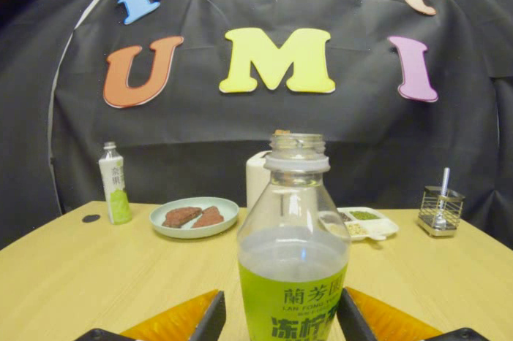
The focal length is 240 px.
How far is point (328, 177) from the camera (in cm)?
68.2
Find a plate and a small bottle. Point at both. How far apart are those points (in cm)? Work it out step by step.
Plate: at (228, 207), depth ≈ 57.6 cm
Small bottle: at (293, 238), depth ≈ 10.9 cm
Offset in the image plane ≈ 13.2 cm
Depth offset = 57.6 − 10.9 = 46.7 cm
Straight-line distance = √(offset in the image plane² + depth offset²) = √(13.2² + 46.7²) = 48.5 cm
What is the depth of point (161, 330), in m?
0.088
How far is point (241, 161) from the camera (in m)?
0.666
